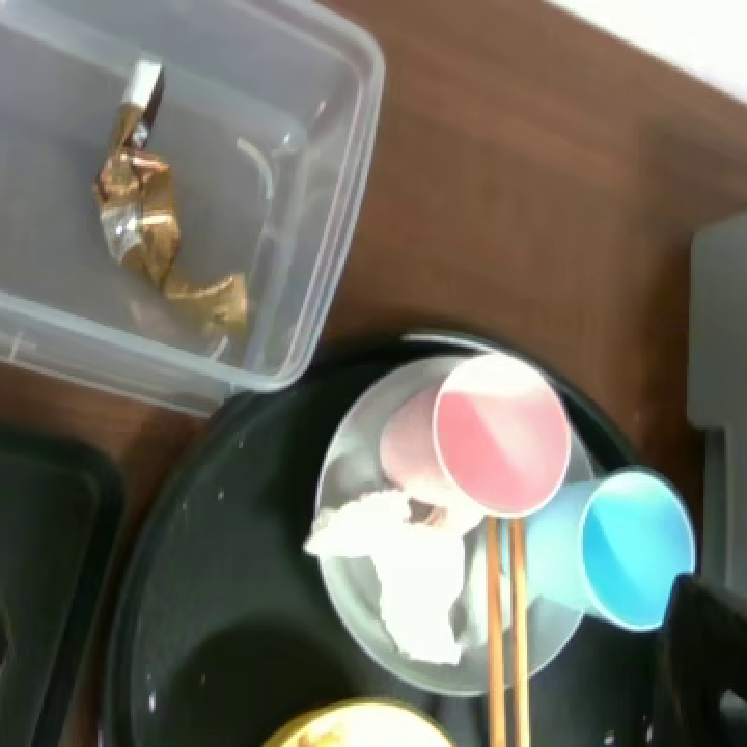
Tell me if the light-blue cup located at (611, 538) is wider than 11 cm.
no
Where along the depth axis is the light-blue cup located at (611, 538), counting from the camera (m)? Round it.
It's 0.37 m away.
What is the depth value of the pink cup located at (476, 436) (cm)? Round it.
Roughly 33 cm.
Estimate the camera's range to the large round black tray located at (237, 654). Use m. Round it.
About 0.34 m.
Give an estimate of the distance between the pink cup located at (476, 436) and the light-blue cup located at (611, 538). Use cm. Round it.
I'd say 11 cm.
